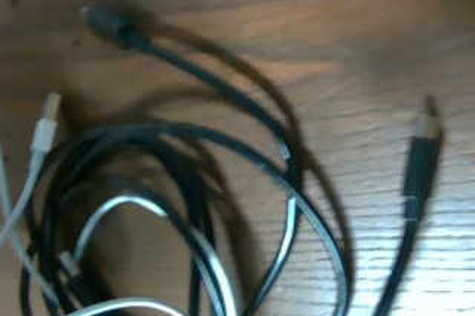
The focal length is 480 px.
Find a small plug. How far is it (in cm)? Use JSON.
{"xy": [426, 135], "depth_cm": 14.7}
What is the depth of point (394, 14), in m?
0.14
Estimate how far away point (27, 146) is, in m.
0.23
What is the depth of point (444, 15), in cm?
13.8
